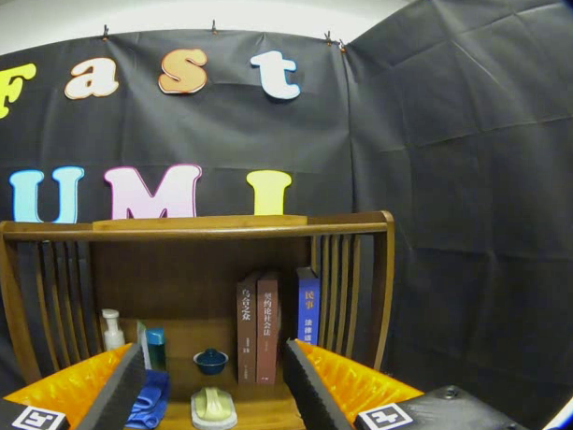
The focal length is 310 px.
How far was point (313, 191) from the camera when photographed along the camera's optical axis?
1.110m

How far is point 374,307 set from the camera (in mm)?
414

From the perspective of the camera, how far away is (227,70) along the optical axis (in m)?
1.063

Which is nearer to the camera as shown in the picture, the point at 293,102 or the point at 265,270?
the point at 265,270

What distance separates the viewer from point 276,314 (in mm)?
542

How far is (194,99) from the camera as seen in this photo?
1.013 m

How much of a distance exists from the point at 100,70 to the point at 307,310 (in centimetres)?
119.6

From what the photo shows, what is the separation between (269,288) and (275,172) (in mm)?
618

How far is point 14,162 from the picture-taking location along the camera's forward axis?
776 mm

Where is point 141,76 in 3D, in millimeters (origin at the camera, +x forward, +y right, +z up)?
(957, -515, 620)

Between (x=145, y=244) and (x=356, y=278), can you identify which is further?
(x=145, y=244)

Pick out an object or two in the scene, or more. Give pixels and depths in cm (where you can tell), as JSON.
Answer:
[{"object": "curved top rail", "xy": [194, 227]}, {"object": "small dark blue bowl", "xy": [210, 361], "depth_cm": 56.2}, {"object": "folded blue cloth", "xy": [150, 402], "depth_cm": 36.4}, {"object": "countertop", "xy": [265, 416], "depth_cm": 42.4}, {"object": "white pump bottle", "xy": [112, 331], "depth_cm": 50.6}, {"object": "teal box", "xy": [154, 348], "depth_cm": 52.1}]

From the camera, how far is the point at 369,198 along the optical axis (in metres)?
1.143

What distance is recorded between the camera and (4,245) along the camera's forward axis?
0.279 metres

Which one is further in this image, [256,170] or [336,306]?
[256,170]

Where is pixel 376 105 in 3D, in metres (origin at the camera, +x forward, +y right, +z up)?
(1.142, 0.387, 0.503)

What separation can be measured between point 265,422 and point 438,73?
1.196 meters

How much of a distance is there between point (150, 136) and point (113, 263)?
1.849 ft
